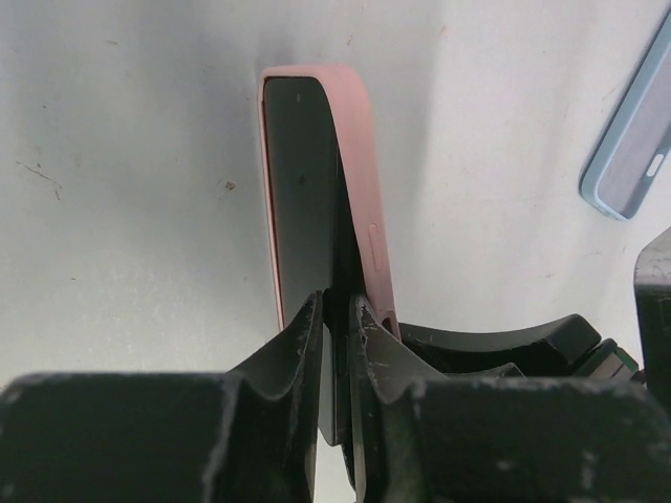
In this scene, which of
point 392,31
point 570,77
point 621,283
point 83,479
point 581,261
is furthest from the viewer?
point 621,283

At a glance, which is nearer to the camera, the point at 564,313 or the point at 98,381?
the point at 98,381

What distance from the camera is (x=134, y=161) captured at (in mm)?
163

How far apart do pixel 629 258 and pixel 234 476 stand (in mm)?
446

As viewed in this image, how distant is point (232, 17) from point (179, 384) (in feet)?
0.549

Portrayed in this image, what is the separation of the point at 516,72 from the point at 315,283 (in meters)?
0.183

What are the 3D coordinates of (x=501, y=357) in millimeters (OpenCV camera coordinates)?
(54, 34, 136)

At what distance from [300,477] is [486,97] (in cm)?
23.1

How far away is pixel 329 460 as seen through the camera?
28.2 cm

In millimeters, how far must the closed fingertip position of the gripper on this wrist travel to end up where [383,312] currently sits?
19

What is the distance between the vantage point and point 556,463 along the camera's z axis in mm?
30

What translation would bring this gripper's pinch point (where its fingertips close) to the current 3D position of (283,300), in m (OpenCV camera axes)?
(-0.026, 0.005, 0.057)

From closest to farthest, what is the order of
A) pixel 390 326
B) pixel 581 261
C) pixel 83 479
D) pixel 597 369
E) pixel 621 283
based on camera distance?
pixel 83 479
pixel 597 369
pixel 390 326
pixel 581 261
pixel 621 283

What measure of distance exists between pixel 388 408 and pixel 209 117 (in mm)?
158

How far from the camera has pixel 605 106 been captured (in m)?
0.291

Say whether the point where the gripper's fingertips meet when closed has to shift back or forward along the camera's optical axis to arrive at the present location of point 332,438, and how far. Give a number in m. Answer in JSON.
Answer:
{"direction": "forward", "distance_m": 0.025}

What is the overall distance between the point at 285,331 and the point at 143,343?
0.116m

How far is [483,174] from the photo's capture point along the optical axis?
258 mm

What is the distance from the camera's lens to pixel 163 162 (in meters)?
0.168

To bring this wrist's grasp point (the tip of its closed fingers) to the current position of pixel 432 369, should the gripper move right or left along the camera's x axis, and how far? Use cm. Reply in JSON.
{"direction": "right", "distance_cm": 2.0}

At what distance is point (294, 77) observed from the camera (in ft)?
0.449

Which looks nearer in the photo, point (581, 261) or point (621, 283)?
point (581, 261)

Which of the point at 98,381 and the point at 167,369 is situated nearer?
the point at 98,381

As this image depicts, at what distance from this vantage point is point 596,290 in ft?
1.228

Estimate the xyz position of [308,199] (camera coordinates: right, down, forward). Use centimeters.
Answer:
(-1.1, -2.0, 15.0)

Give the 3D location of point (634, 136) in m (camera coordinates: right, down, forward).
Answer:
(0.226, -0.090, 0.310)

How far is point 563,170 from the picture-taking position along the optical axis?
29.3 centimetres
